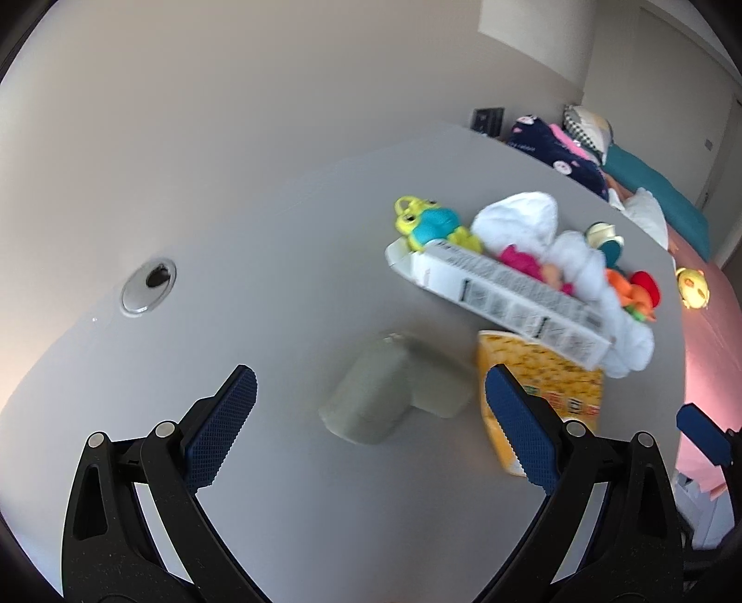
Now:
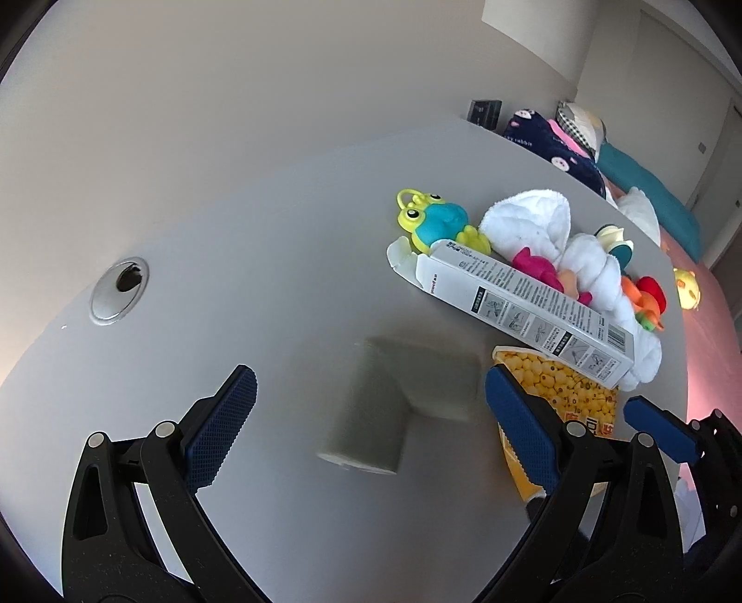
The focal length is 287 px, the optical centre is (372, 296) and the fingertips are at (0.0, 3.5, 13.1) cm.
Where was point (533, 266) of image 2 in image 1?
[518, 261]
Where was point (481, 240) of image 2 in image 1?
[472, 239]
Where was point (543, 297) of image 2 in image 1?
[524, 286]
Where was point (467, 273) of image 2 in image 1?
[454, 267]
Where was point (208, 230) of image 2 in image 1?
[228, 235]
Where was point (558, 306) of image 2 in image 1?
[536, 293]
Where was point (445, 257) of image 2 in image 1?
[435, 254]
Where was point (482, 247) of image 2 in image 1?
[472, 245]
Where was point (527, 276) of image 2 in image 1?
[511, 269]
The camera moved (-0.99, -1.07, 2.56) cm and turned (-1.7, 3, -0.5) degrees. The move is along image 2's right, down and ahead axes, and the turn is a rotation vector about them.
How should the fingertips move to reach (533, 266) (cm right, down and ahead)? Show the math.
In image 1: (518, 261)
Lens distortion: too large to triangulate
Depth by eye ~ 16.6 cm
Right of the camera ~ 10.6 cm
Down from the camera ~ -1.9 cm
From the fingertips = (right, down, depth) - fingertips = (10.6, -1.9, 16.6) - (0.0, 3.5, 13.1) = (10.6, -5.4, 3.5) cm
Between the fingers? no
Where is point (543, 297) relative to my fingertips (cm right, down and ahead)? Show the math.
In image 1: (524, 286)
Lens distortion: too large to triangulate
Depth by eye ~ 13.6 cm
Right of the camera ~ 9.3 cm
Down from the camera ~ 0.0 cm
From the fingertips = (right, down, depth) - fingertips = (9.3, 0.0, 13.6) - (0.0, 3.5, 13.1) = (9.3, -3.5, 0.5) cm
Between the fingers? no
